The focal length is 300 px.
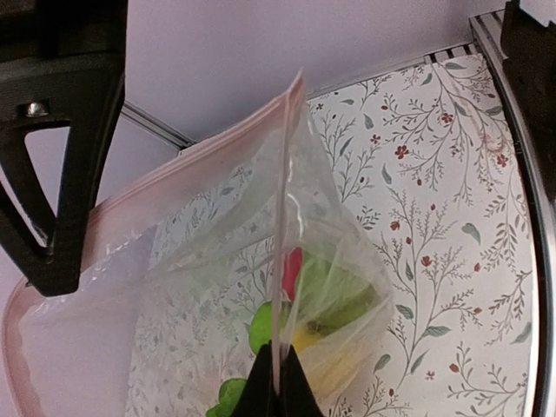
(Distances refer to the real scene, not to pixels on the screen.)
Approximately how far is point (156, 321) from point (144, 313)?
0.059 meters

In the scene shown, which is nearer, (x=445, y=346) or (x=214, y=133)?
(x=445, y=346)

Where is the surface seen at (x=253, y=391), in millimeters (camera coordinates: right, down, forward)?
(-6, 47, 65)

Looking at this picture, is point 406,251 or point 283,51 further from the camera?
point 283,51

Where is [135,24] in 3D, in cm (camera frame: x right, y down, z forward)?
(-25.6, -32.8, 42.9)

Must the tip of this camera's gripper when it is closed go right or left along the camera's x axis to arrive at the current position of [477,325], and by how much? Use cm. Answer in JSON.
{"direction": "right", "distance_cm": 19.6}

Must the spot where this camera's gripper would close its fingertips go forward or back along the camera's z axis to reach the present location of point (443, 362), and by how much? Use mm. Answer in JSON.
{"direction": "forward", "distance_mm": 139}

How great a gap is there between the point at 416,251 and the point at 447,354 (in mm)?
116

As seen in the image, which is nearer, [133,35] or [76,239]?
[76,239]

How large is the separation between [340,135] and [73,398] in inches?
29.34

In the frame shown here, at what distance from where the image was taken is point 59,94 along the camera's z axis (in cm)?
5.8

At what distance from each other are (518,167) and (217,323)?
0.466 meters

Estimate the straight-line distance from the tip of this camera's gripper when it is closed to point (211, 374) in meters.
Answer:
0.392

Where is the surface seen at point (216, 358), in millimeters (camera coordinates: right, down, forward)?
(-91, 238, 413)

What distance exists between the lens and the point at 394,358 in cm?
26.6

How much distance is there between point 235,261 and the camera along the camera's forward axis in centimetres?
46.1

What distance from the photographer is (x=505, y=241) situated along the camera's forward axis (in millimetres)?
236

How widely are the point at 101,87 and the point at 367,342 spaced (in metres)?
0.321

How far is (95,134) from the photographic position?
6.8cm

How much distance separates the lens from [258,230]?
1.480 feet

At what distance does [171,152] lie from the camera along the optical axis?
30.00 inches

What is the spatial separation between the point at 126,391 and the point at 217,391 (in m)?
0.339

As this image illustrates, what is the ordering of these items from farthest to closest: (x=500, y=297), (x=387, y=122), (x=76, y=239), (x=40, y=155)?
(x=40, y=155) > (x=387, y=122) > (x=500, y=297) > (x=76, y=239)

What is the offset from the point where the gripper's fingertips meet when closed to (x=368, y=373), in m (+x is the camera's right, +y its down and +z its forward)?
(0.100, 0.131, 0.181)

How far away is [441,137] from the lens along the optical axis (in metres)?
0.320

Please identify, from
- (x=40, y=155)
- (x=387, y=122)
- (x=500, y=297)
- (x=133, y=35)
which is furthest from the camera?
(x=40, y=155)

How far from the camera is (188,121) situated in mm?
701
